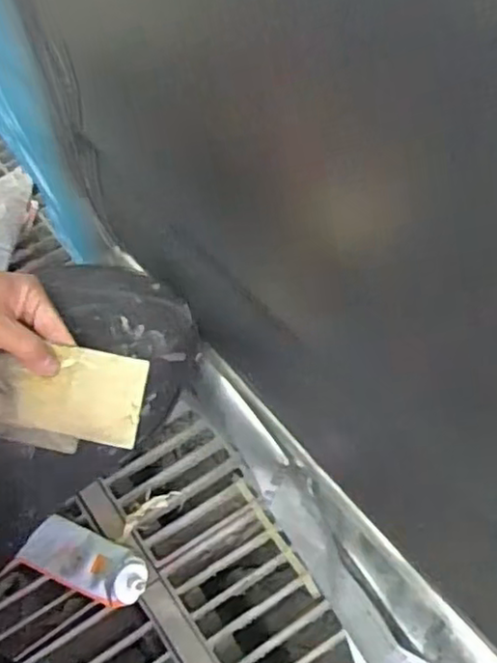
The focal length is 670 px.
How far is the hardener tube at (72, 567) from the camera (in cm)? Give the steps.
Edges: (30, 536), (145, 590)
Actual span ~ 16.5 cm
Span in the image = sqrt((145 - 30)**2 + (590 - 536)**2) = 127 px
Distance from the camera = focal length * actual span / span in the image = 670 * 16.5 / 127 = 87.0 cm
